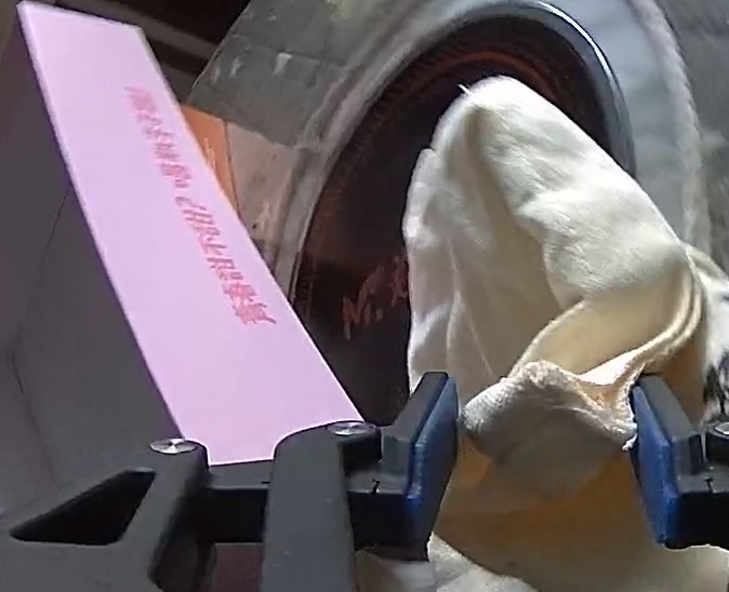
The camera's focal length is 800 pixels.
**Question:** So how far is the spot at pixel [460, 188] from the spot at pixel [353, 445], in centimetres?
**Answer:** About 8.1 cm.

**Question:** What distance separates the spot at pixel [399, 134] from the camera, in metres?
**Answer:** Looks like 0.354 m.

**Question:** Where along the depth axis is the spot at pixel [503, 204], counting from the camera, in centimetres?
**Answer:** About 16.0 cm from the camera.

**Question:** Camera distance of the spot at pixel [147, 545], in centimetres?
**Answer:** Somewhere near 7.4 cm.

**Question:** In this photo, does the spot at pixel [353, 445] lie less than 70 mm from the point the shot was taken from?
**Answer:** no

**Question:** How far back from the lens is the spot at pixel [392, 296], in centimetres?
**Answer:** Around 32.7 cm.

